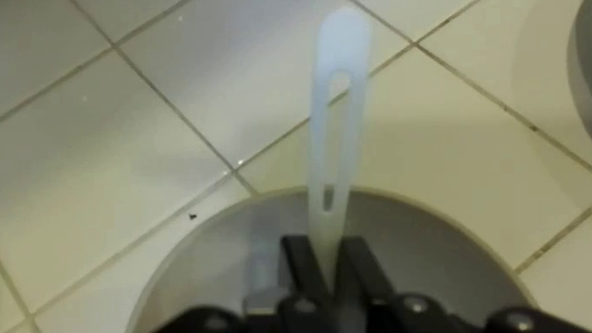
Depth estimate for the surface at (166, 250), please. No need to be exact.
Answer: 27 cm
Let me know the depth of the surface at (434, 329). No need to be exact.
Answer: 12 cm
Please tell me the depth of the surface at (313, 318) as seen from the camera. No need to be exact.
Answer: 12 cm
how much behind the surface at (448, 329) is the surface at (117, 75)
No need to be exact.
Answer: 21 cm
